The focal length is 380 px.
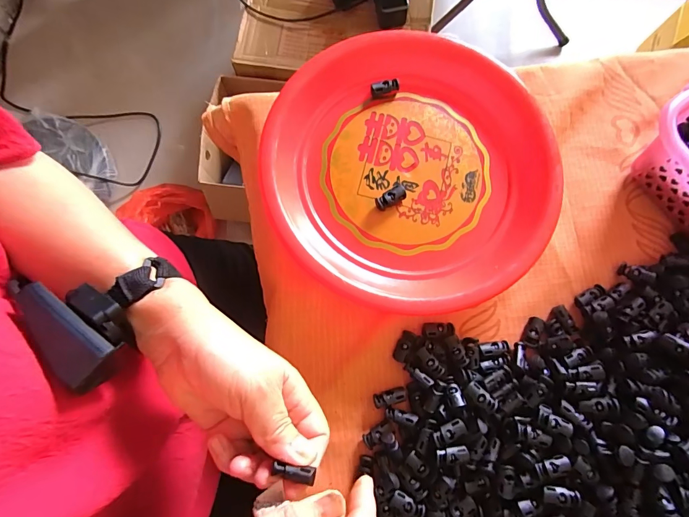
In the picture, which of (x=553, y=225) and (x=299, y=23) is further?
(x=299, y=23)

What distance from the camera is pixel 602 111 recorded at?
0.392 m

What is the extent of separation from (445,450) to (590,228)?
0.821ft

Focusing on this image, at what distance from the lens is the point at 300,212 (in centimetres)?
32.7

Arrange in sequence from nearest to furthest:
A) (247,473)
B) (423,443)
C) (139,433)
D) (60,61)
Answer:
1. (247,473)
2. (139,433)
3. (423,443)
4. (60,61)

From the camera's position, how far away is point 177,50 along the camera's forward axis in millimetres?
1059

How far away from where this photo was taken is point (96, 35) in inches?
40.41

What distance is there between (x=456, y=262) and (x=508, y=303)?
0.066 meters

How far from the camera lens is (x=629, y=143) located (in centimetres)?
38.2

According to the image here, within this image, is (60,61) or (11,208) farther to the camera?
(60,61)

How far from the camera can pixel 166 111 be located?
1054 millimetres

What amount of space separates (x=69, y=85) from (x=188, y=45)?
0.327 meters

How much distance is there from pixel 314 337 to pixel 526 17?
1.119 meters

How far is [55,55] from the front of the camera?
0.996 meters

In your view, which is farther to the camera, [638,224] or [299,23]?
[299,23]

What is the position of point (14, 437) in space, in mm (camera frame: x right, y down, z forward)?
(-170, 92, 195)

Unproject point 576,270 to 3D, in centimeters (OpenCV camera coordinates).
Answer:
(21.9, 1.1, 35.8)

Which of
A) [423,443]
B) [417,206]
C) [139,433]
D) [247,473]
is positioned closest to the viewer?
[247,473]

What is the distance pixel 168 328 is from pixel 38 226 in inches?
4.50

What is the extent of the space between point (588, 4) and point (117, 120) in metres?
1.128

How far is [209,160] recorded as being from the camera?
753mm

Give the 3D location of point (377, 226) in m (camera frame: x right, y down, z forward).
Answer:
(0.029, -0.028, 0.339)

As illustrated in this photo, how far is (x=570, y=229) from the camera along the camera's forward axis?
368 millimetres
